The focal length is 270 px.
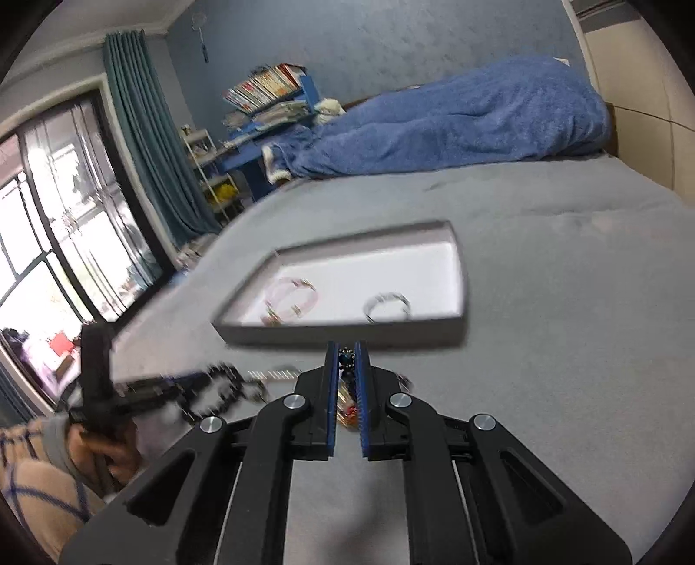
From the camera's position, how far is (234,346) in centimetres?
32.3

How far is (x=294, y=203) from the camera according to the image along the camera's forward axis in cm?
87.8

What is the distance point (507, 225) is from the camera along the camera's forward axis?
0.350m

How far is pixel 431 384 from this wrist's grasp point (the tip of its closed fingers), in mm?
104

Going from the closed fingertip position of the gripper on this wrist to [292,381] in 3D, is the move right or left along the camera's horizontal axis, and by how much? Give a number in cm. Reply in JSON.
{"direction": "left", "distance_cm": 5.1}

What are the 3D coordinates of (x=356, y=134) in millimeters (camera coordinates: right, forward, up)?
(51, 955, 610)

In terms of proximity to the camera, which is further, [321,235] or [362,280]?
[321,235]

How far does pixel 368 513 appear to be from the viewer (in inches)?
4.85

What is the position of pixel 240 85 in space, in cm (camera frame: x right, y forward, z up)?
(-73.8, 140.6, 142.3)

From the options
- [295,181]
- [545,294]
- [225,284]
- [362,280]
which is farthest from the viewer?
[295,181]

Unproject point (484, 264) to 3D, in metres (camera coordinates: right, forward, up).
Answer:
(0.172, 0.296, 0.026)

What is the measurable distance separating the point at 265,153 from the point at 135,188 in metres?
1.471

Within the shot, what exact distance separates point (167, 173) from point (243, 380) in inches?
83.55

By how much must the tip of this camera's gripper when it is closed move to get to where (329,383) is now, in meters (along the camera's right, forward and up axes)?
(-0.006, -0.042, 0.003)

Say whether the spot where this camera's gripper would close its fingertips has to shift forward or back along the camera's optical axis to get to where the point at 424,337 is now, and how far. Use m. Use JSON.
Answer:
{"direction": "forward", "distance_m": 0.090}

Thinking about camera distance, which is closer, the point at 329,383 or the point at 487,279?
the point at 329,383

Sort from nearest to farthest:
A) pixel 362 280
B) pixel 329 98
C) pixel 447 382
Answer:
pixel 447 382 → pixel 362 280 → pixel 329 98

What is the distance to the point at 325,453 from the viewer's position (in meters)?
0.064

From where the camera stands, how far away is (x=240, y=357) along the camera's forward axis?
0.983 feet

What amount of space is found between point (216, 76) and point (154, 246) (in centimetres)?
155.7

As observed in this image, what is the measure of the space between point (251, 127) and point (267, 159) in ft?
2.953

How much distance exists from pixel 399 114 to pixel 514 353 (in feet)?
3.588

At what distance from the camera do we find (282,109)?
3.747 ft

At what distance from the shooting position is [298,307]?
34.6cm

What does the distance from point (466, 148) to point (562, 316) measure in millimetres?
759

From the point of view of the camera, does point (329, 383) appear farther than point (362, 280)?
No

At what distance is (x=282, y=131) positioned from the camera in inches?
51.70
